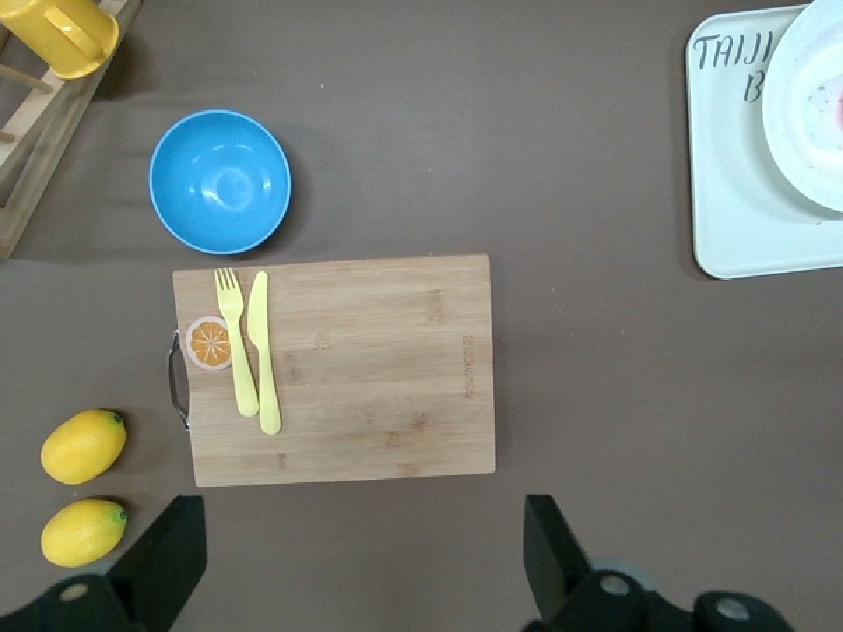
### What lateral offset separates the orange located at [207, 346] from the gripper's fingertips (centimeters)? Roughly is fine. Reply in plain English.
Lining my fingers up with the orange located at [207, 346] takes a sideways move of 19cm to the left.

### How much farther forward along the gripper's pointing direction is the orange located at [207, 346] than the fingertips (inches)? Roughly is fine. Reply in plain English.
The approach depth from the fingertips to the orange located at [207, 346] is about 16in.

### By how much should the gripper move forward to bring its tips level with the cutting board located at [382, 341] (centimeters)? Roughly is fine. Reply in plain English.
Along where the gripper points, the separation between its tips and the cutting board located at [382, 341] is 40cm.

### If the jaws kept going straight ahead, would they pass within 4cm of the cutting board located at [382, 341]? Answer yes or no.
yes

